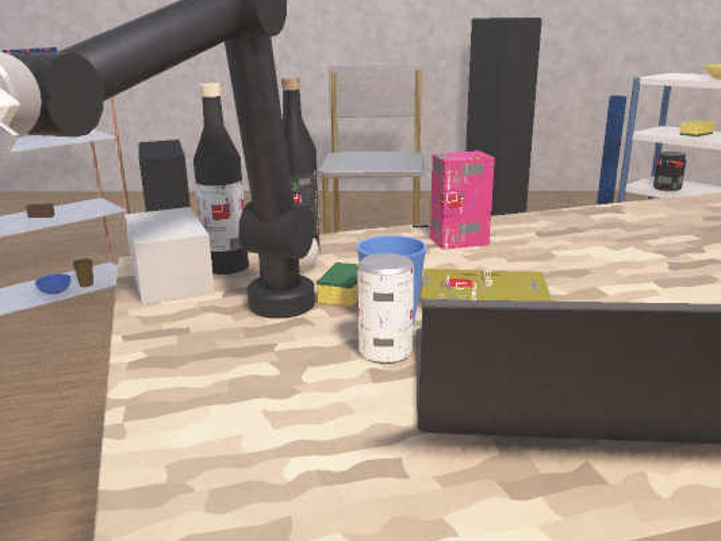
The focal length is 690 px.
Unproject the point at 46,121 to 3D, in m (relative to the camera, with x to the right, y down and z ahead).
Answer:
(-0.282, -0.134, 0.607)

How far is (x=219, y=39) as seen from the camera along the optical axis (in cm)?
77.7

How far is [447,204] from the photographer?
1.211 metres

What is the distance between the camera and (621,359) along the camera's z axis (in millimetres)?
574

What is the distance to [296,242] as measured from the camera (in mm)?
938

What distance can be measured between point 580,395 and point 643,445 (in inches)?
4.30

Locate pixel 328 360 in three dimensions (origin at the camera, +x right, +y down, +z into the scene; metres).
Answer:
(-0.041, 0.111, 0.847)

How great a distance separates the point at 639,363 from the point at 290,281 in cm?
51.5

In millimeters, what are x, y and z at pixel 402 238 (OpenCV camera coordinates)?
(57, -44, 951)

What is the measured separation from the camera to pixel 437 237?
49.45 inches

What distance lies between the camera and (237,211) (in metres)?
1.114

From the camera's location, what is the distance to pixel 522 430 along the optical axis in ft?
2.247

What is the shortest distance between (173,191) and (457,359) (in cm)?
224.3

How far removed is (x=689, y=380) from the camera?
0.594m

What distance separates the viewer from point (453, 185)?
3.943ft
